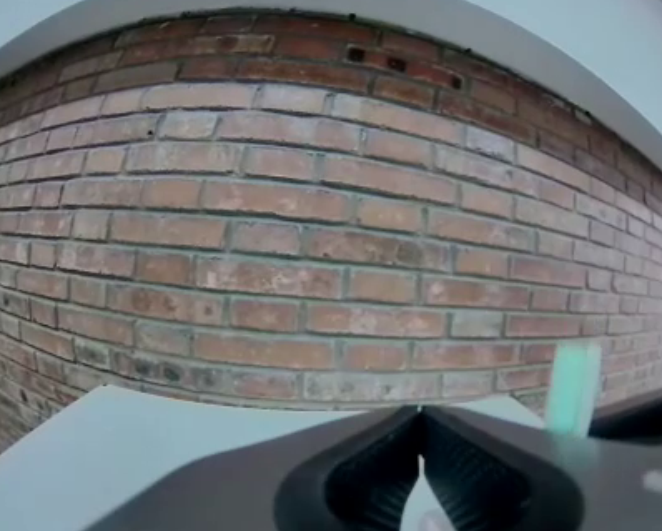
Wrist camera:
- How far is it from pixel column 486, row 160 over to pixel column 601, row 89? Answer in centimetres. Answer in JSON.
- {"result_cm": 31.2}
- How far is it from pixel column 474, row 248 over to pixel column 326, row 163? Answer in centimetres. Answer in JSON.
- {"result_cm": 28.3}
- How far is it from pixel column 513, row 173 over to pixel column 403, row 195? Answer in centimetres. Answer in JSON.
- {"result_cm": 22.9}
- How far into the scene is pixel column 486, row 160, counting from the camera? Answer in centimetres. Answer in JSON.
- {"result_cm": 37.7}
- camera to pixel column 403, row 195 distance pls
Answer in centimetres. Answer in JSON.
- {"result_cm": 38.4}
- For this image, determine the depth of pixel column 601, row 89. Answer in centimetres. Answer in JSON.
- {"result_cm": 25.0}
